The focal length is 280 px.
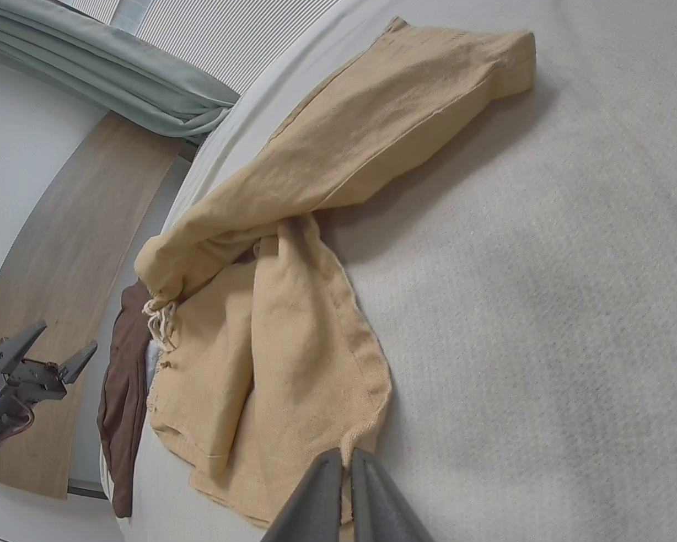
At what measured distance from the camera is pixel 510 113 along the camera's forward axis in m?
0.109

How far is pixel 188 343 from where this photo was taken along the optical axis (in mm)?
277

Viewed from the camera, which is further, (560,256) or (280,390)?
(280,390)

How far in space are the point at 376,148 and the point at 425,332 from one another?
0.270 ft

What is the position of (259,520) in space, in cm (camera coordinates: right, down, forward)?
(-4.3, 12.9, 11.3)

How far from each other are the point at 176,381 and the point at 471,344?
0.275 meters

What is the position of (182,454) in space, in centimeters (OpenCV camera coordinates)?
(-13.3, 15.0, 19.2)

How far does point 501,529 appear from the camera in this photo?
0.053m

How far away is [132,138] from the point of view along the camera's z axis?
1.038 m

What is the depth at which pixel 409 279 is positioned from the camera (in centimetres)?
11.7

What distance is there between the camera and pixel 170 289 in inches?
11.37

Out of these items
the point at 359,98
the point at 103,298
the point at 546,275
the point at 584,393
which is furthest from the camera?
the point at 103,298

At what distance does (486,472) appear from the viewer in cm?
6.5

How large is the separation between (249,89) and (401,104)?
119.8cm

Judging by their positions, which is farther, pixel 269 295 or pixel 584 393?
pixel 269 295

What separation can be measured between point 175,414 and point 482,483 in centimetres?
24.7

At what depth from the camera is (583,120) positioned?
0.271 feet

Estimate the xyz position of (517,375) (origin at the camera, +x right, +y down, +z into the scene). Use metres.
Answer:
(0.054, 0.030, 0.073)

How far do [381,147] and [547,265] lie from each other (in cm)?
8.4

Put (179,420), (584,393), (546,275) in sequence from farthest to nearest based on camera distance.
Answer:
1. (179,420)
2. (546,275)
3. (584,393)

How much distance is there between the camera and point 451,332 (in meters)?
0.095

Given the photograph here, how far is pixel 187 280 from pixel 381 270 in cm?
22.6

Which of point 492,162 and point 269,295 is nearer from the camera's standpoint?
point 492,162
